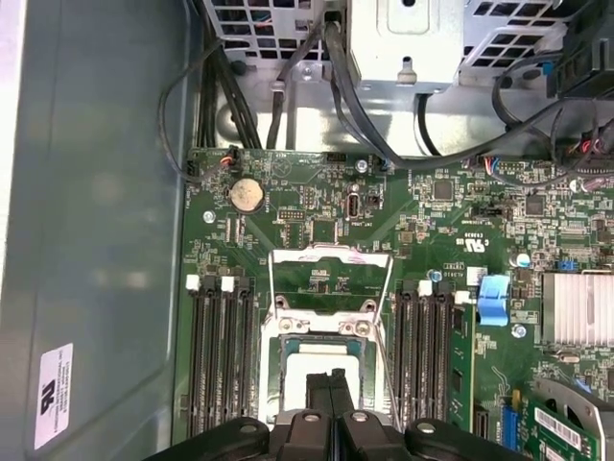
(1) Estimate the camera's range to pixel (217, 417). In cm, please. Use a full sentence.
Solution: The estimated depth of pixel (217, 417) from the camera is 22.9 centimeters.
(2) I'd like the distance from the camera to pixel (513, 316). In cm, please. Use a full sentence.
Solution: Along the camera's viewing axis, pixel (513, 316) is 23.4 centimeters out.
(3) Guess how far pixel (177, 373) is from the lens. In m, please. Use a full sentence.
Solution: Looking through the camera, pixel (177, 373) is about 0.232 meters away.
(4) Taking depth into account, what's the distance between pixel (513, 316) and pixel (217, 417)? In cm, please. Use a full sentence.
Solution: distance from pixel (513, 316) to pixel (217, 417) is roughly 19.2 centimeters
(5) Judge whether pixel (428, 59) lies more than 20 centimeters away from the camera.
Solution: nope
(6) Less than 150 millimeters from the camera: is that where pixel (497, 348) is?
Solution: nope
